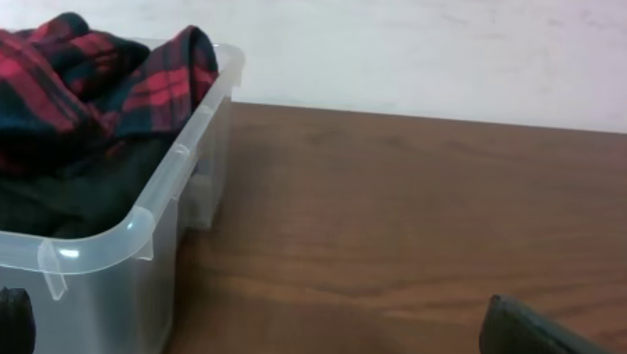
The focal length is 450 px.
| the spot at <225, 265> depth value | 34.5 centimeters. |
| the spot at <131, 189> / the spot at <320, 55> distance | 41.3 centimeters. |
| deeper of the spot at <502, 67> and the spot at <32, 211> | The spot at <502, 67>. |
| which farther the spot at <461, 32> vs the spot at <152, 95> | The spot at <461, 32>. |
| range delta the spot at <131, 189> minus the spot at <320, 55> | -36.6 centimeters. |
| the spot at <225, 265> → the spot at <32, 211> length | 17.2 centimeters. |
